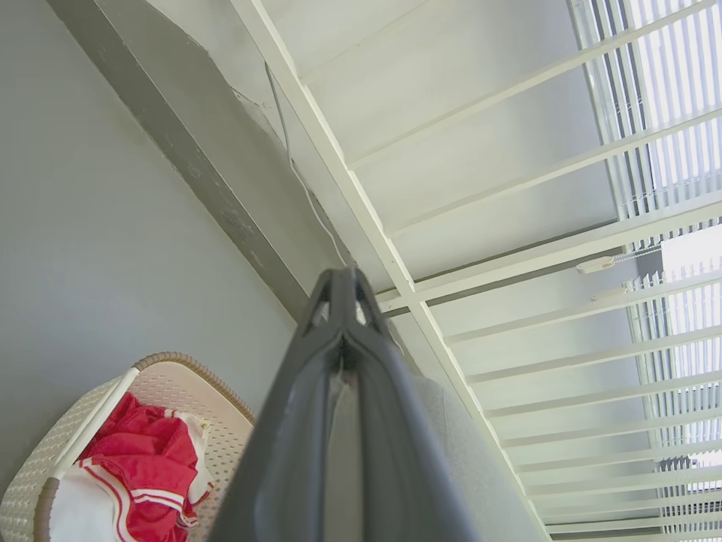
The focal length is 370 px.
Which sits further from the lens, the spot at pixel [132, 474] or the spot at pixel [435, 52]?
The spot at pixel [435, 52].

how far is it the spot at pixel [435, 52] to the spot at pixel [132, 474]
~953 mm.

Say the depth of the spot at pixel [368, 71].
~867 mm.

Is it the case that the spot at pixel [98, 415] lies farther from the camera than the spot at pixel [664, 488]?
No.

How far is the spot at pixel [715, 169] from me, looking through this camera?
~809 mm.

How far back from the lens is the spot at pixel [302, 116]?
~710 mm.

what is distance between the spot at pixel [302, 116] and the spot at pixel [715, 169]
~890 mm.

